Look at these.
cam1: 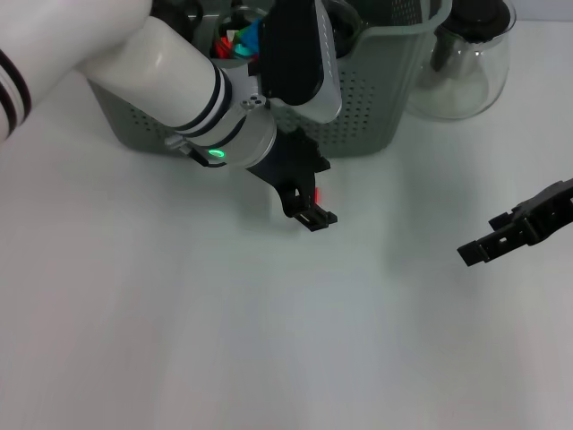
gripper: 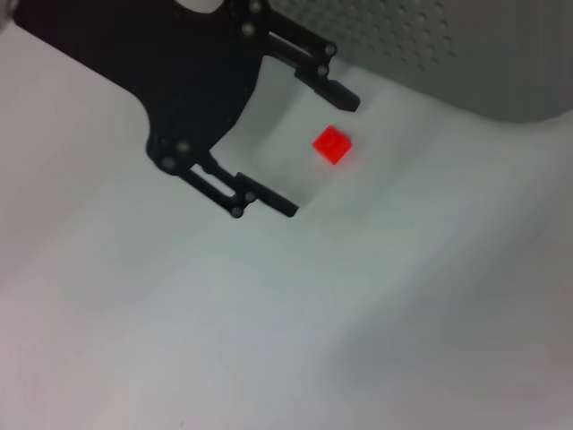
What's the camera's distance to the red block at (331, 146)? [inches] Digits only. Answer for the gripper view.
12
